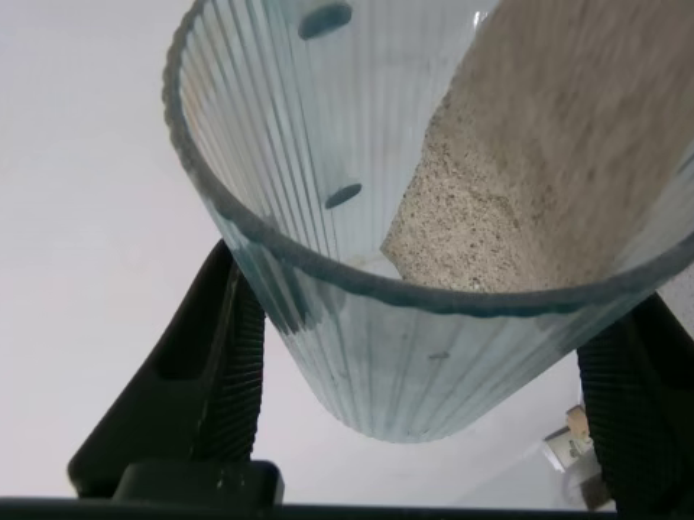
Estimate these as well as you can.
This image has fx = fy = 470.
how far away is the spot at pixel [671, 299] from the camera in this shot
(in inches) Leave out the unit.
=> 15.3
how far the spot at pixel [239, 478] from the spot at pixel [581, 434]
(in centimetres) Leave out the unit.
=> 132.4
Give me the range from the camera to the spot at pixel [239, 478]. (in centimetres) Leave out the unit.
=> 6.1
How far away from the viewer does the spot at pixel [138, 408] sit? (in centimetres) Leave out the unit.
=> 7.5
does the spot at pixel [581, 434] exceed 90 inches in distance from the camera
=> no
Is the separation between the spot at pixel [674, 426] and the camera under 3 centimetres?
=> no
